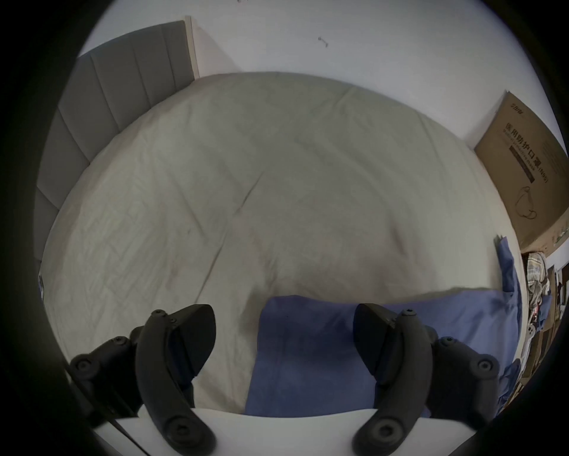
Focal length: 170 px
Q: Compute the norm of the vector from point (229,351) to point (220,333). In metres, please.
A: 0.017 metres
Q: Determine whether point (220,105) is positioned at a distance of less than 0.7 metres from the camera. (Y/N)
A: Y
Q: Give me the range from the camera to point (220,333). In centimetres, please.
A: 11.2 centimetres
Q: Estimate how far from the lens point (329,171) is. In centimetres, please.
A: 20.0 centimetres
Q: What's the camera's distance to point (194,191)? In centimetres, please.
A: 17.6 centimetres
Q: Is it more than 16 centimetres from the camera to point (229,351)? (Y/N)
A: N
